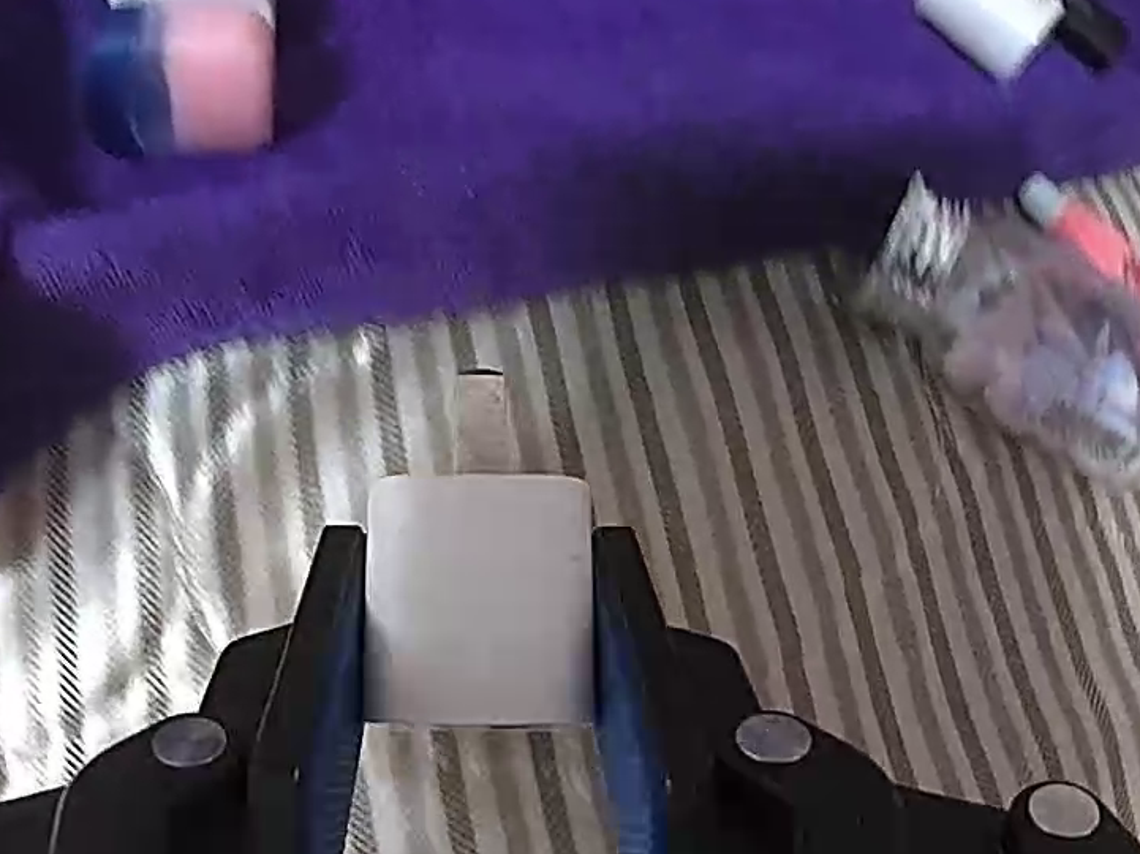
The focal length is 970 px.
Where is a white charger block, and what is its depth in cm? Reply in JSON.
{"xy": [476, 563], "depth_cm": 10.4}
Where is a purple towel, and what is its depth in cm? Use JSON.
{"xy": [600, 21], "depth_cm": 22.2}
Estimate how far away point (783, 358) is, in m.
0.189
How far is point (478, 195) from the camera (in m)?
0.160
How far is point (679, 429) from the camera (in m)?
0.181
